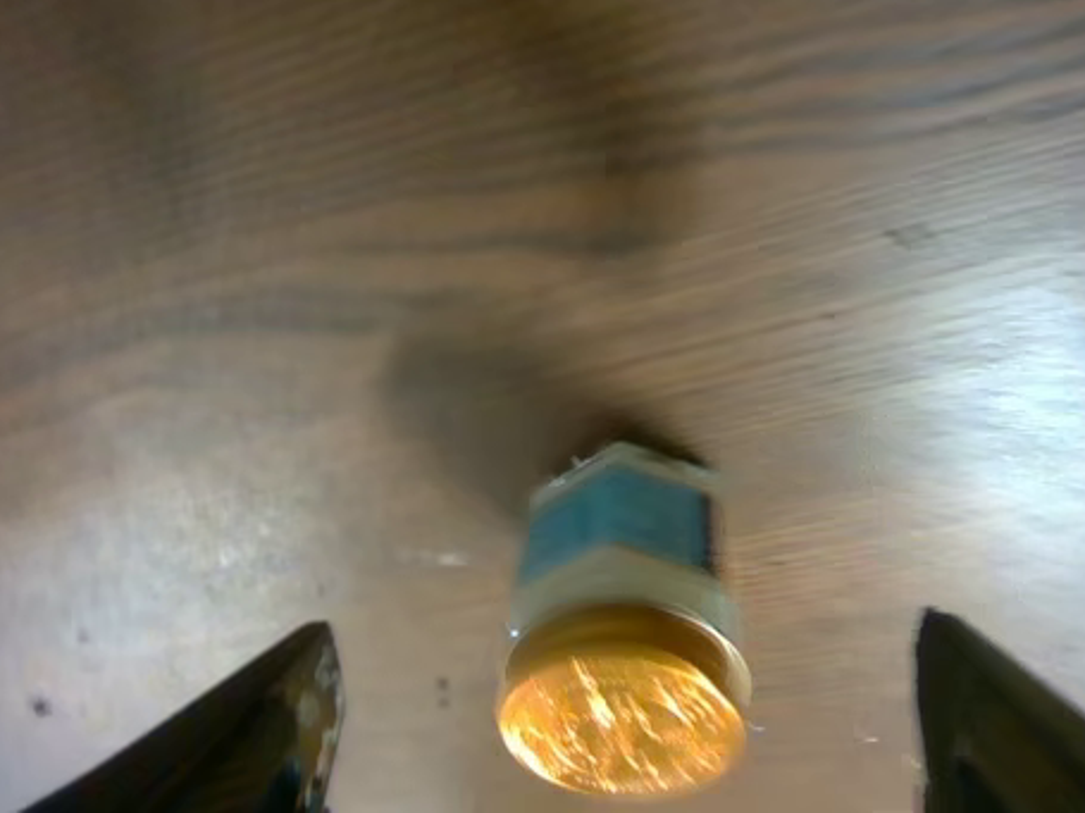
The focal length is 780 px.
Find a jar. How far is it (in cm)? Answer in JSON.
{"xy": [623, 628], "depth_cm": 11.7}
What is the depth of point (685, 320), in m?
0.141
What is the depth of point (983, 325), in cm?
13.6
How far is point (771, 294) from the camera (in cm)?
13.7
